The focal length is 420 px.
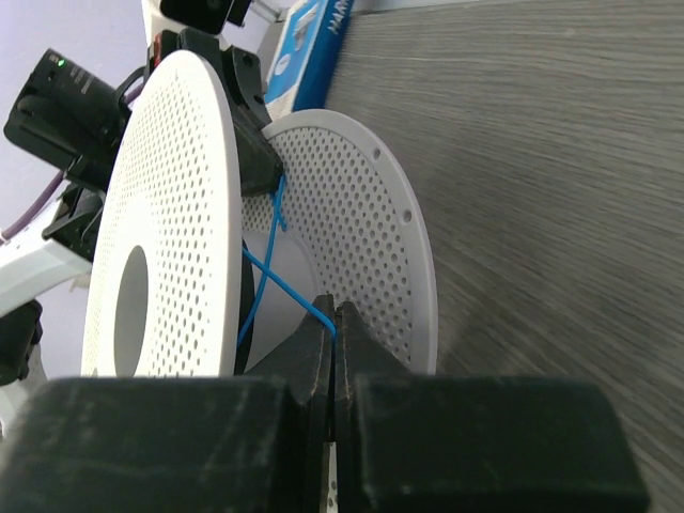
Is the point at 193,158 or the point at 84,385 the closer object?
the point at 84,385

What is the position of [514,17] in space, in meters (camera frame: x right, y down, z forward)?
(0.104, -0.145, 0.252)

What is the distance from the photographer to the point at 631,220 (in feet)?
0.537

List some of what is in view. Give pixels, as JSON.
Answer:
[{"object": "blue cable", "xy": [283, 288]}]

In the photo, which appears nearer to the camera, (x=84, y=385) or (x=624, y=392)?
(x=84, y=385)

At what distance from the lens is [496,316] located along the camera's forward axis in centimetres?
19.9

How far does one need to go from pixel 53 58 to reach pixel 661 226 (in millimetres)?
343

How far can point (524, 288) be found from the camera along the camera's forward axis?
192 millimetres

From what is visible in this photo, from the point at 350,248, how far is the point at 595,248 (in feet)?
0.336

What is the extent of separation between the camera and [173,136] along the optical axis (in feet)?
0.460

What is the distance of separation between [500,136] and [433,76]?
96 millimetres

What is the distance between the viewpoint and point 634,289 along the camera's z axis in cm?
15.5

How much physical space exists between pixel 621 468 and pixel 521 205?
193 millimetres

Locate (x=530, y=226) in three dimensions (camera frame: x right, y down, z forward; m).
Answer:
(0.089, -0.014, 0.199)

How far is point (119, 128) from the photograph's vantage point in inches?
11.46

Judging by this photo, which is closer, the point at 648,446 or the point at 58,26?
the point at 648,446

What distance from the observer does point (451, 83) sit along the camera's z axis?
11.04 inches

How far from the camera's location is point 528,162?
21.1 cm
